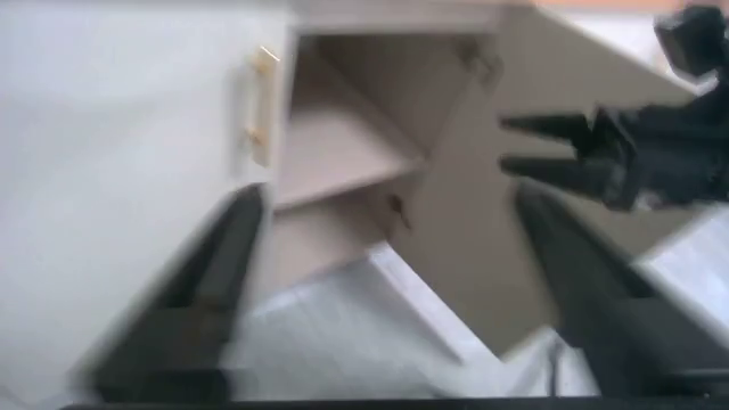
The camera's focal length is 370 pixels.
Q1. what depth is the point at [678, 175] at
[centimeters]
A1. Around 23.8 cm.

Q2. Range to the point at [424, 213]? [centimeters]
A2. 86.2 cm from the camera.

Q3. Between the point at [524, 100] and the point at [136, 171], what's the distance? [centimeters]
A3. Straight line: 55.7 cm.

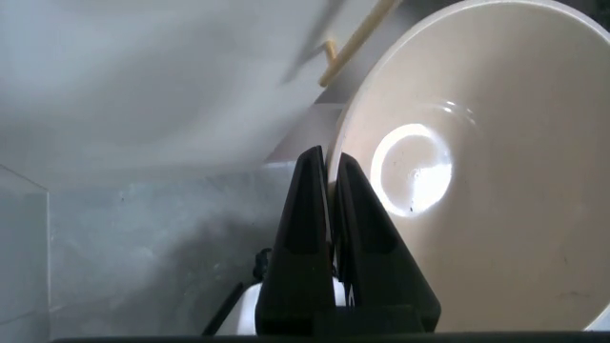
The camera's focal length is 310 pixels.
Q4. what depth is the point at [109, 223] at
[centimeters]
A4. Around 67.1 cm.

Q5. Range to the point at [581, 216]? [centimeters]
A5. 15.1 cm from the camera.

Q6. Between the point at [447, 74] and the point at [123, 153], what's the distance? [centimeters]
A6. Straight line: 45.5 cm.

